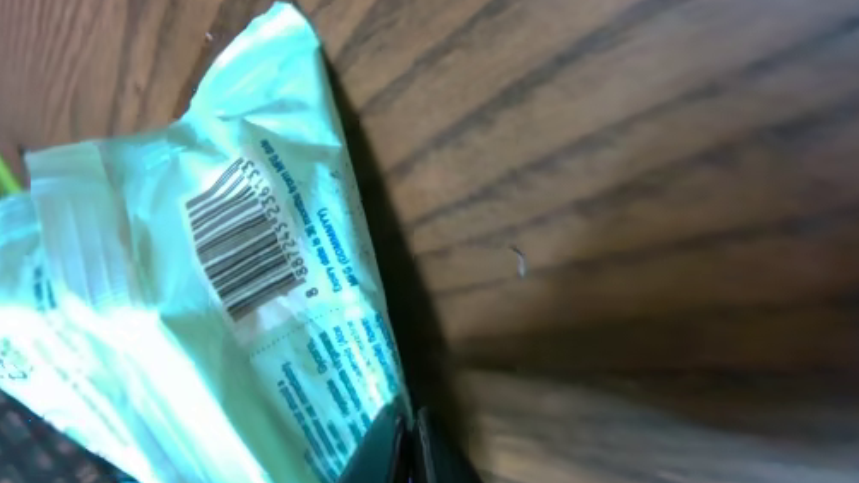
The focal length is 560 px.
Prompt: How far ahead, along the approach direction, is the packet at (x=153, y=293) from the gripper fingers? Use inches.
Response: 0.6 in

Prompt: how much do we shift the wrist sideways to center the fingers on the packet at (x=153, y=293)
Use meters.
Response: Left 0.046 m

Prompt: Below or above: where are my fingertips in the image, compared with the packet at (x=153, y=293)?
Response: Below

